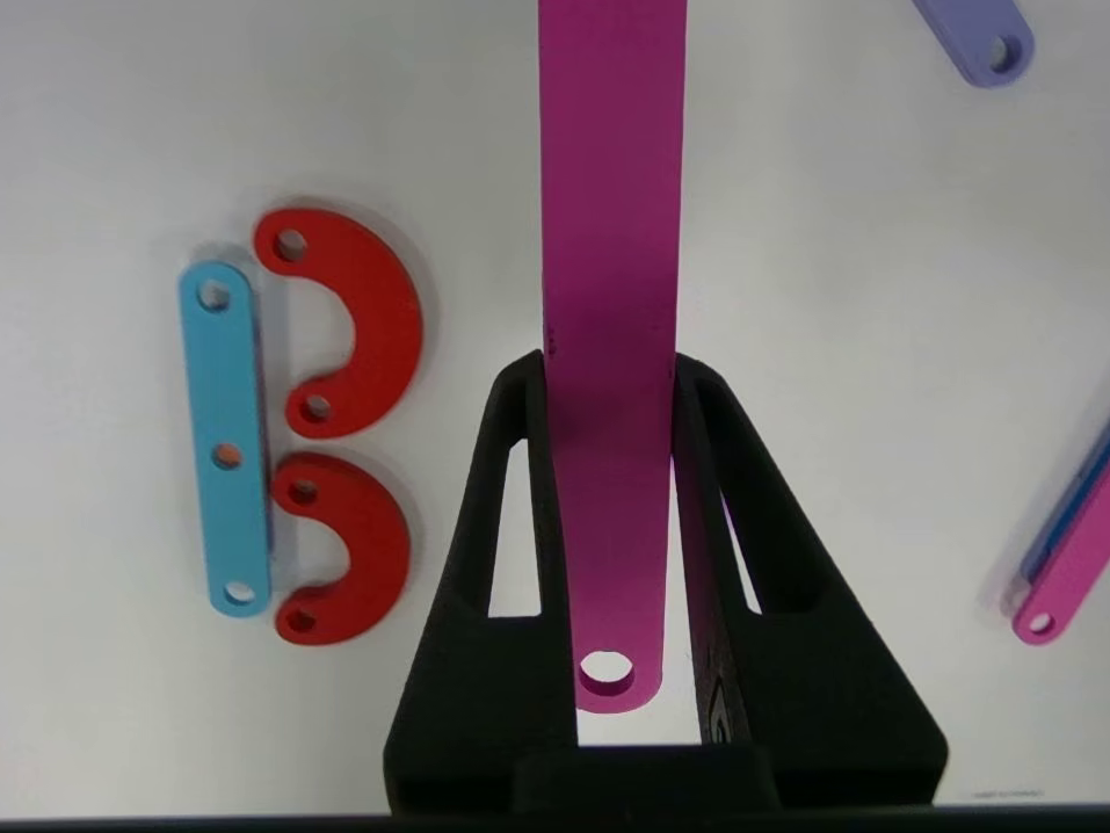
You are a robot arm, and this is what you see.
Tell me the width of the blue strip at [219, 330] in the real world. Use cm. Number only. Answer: 2.1
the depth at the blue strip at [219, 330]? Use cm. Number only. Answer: 21.8
